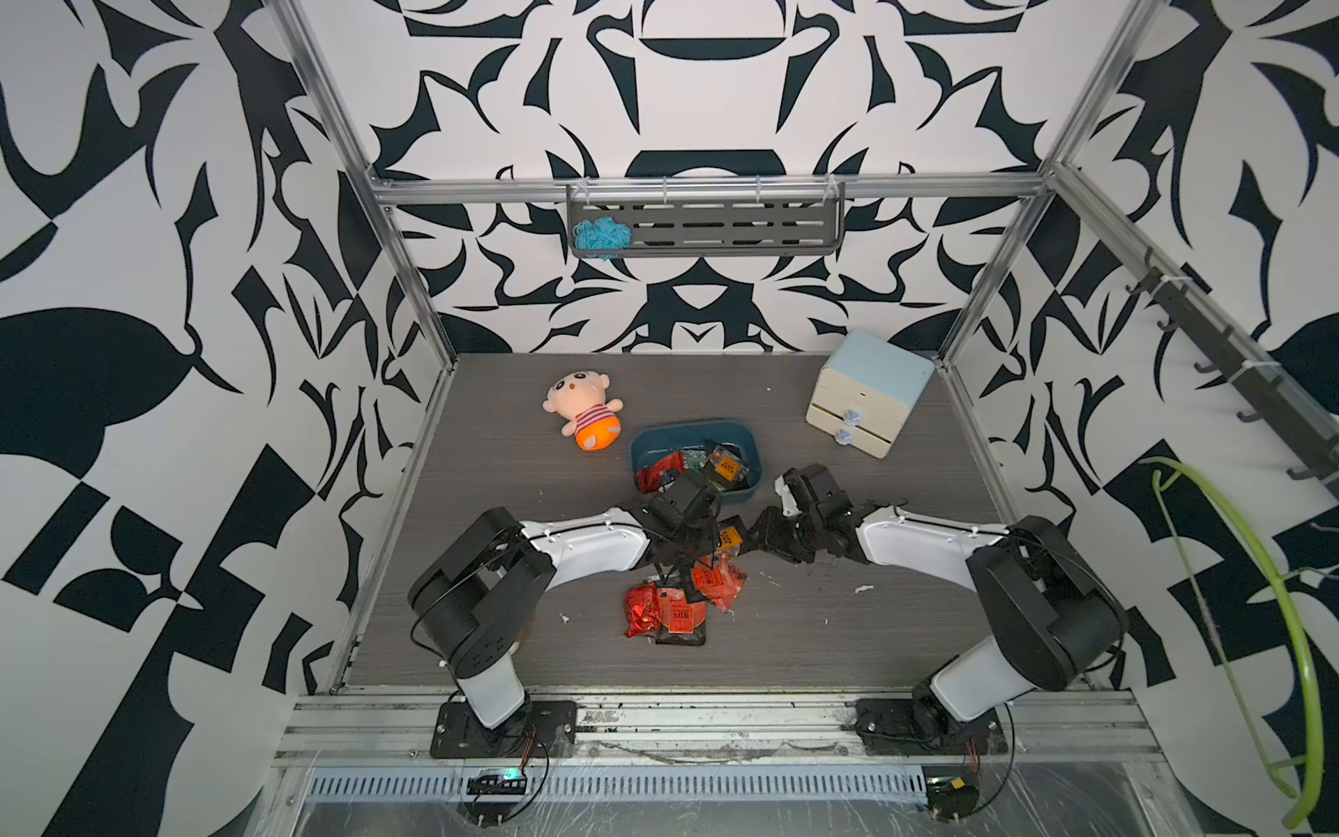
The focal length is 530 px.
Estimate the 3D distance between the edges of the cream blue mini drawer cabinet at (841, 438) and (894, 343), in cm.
20.6
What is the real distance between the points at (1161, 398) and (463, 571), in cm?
91.8
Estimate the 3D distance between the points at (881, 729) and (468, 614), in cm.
61.5
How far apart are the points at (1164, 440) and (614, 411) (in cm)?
86.2
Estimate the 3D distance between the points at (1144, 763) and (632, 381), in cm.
106.3
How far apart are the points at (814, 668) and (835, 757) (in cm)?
11.7
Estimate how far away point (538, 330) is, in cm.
120.8
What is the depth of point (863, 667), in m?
0.811
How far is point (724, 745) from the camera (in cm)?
74.2
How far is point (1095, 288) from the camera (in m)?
0.844
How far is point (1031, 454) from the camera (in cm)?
100.0
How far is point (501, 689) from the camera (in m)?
0.594
